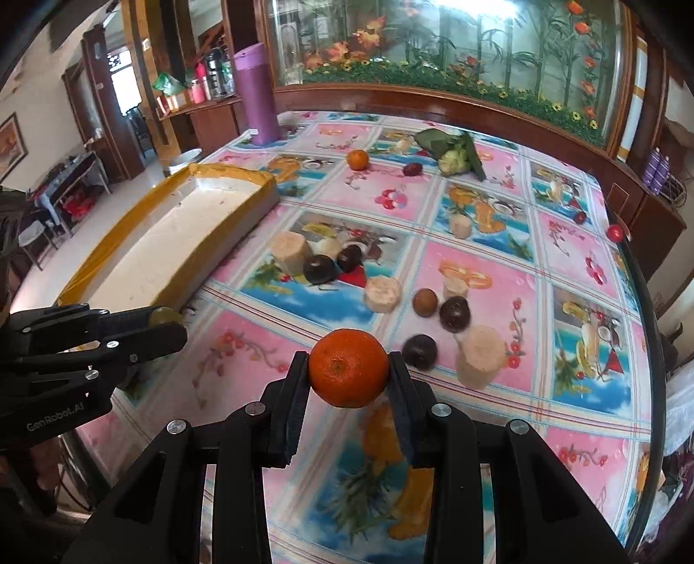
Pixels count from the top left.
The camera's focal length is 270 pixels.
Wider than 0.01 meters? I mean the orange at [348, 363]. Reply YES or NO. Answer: YES
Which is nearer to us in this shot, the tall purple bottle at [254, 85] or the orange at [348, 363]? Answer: orange
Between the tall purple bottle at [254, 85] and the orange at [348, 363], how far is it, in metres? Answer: 0.520
